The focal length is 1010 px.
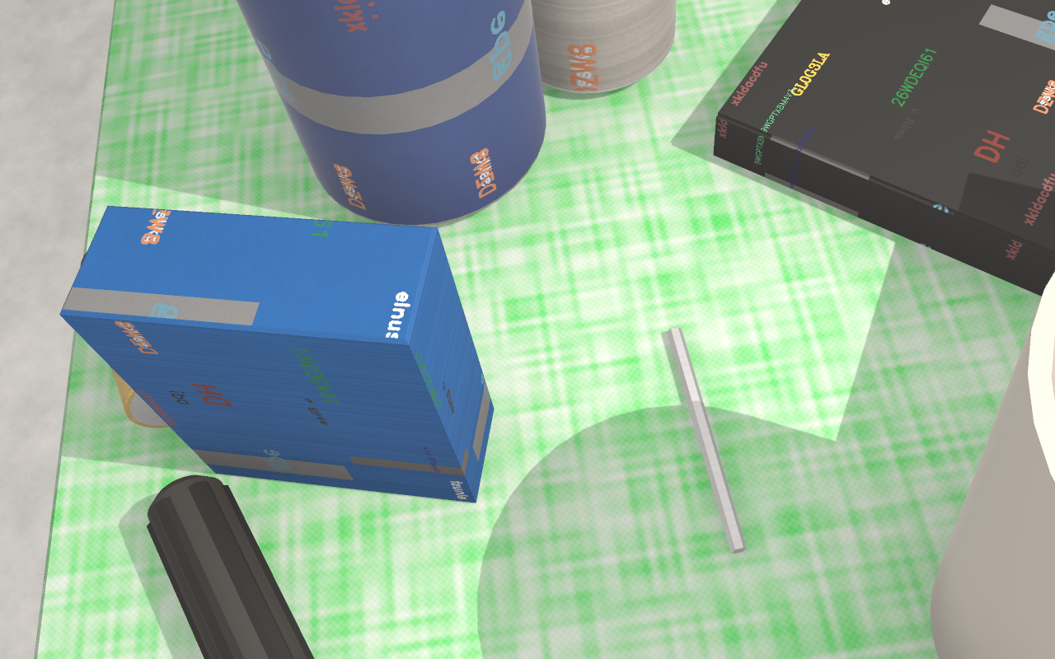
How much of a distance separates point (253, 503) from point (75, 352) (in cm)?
7.6

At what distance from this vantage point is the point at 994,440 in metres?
0.162

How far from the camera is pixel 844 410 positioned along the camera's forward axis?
257 mm

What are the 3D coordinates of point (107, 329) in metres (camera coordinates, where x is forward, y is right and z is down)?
(0.199, -0.082, 0.000)

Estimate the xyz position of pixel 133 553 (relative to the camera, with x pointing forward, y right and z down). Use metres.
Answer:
(0.258, -0.100, 0.057)

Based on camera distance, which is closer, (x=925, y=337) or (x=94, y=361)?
(x=925, y=337)

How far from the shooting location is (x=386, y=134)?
26.1cm

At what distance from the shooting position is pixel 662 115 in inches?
12.28

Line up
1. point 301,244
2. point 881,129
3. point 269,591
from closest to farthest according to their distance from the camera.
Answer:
point 301,244, point 269,591, point 881,129

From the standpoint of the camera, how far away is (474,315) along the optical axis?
0.283 meters

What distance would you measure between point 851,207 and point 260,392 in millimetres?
170

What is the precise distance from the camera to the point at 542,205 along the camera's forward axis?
0.300 meters

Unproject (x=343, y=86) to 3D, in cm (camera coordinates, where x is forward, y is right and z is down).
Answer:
(24.7, -4.5, -5.9)

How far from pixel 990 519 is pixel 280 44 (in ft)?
0.604

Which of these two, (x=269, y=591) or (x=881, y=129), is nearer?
(x=269, y=591)

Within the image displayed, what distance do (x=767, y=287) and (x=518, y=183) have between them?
0.258 ft

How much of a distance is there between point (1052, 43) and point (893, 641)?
175mm

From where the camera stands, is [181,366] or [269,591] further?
[269,591]

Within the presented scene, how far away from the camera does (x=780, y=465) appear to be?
0.251m

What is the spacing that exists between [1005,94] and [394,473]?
0.640ft

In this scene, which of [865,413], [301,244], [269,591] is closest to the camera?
[301,244]

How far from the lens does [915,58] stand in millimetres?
289

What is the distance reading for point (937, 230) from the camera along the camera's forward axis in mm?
271
